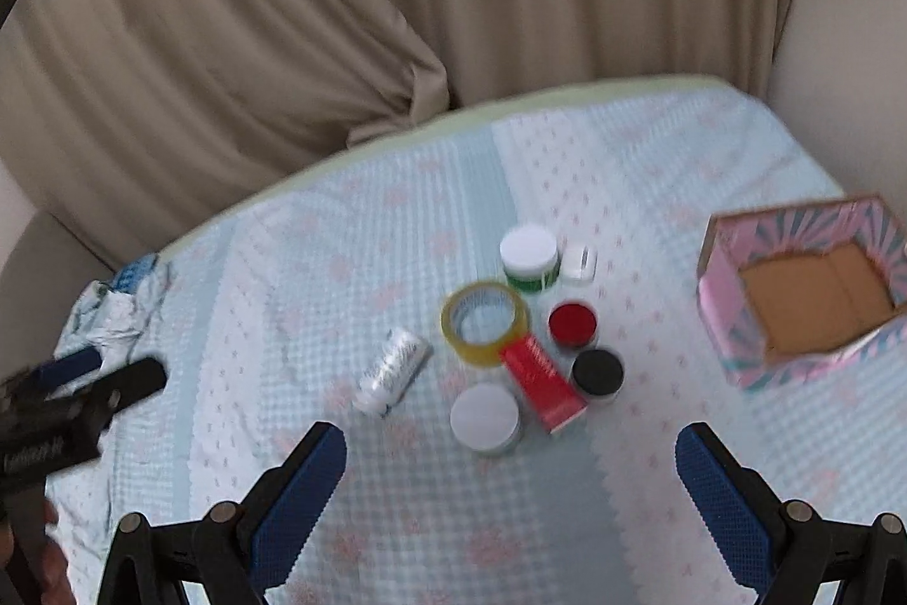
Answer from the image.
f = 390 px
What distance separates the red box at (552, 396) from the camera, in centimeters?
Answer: 37.2 cm
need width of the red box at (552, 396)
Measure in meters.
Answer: 0.040 m
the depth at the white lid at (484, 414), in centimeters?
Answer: 37.7 cm
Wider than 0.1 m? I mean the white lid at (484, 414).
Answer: No
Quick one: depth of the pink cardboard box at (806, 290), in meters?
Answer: 0.392 m
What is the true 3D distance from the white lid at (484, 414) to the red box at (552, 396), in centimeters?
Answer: 6.9 cm
